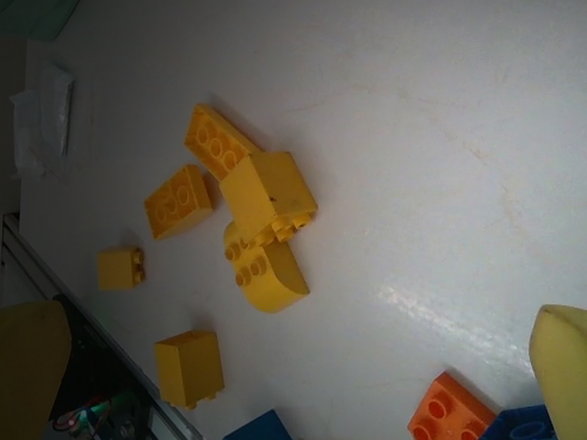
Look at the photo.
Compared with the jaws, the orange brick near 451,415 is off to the right.
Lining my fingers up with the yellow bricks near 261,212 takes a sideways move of 0.7 inches left.
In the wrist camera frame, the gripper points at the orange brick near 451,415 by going down.
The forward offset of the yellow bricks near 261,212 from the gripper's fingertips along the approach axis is 5.3 inches.
